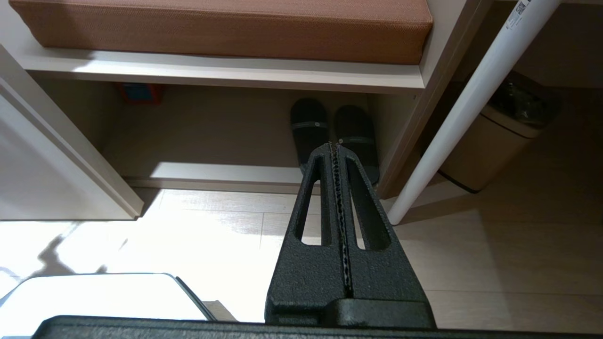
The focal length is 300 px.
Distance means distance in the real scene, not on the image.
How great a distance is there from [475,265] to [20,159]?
1.060 m

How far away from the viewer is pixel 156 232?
81.4cm

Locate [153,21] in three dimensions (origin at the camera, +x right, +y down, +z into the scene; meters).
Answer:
(-0.242, -0.247, 0.496)

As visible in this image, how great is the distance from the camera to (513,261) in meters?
0.806

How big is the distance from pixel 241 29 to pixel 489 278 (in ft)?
2.727

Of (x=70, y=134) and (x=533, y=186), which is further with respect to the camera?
(x=533, y=186)

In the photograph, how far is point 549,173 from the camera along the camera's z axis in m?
0.947

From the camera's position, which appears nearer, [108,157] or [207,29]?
[207,29]

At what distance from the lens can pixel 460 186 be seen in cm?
91.7

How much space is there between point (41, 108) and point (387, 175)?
0.720 m

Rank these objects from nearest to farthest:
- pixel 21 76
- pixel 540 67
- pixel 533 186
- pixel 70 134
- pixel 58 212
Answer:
pixel 21 76, pixel 70 134, pixel 58 212, pixel 533 186, pixel 540 67

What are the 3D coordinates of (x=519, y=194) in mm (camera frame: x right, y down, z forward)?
(661, 69, 907)

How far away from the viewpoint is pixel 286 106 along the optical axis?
37.90 inches

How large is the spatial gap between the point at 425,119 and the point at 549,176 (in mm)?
653

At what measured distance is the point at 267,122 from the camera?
933 mm

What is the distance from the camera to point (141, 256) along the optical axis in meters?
0.781

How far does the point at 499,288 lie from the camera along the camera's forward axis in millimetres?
770

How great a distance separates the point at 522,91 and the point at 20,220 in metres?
1.300

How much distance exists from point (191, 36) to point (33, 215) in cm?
67.7

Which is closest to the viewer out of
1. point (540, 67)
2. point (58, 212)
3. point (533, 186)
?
point (58, 212)

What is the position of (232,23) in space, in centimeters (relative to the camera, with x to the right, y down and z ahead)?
(-11.3, -24.3, 49.7)

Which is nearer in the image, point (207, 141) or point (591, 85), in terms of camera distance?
point (207, 141)

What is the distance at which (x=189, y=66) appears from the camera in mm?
538
